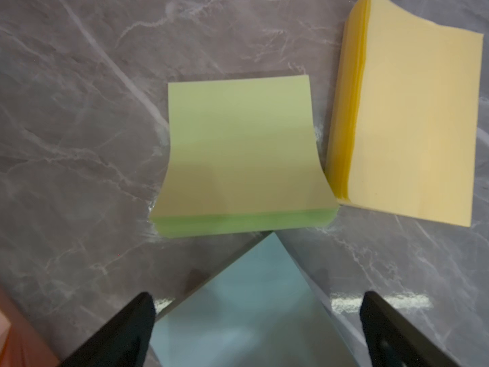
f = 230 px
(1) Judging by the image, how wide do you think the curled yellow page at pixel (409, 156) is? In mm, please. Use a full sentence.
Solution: Edge to edge, the curled yellow page at pixel (409, 156) spans 79 mm.
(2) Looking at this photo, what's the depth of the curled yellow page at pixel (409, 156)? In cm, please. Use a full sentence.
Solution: The curled yellow page at pixel (409, 156) has a depth from the camera of 11.6 cm.
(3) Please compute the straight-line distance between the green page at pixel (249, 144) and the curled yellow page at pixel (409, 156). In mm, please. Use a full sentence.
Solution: The 3D distance between the green page at pixel (249, 144) and the curled yellow page at pixel (409, 156) comes to 82 mm.
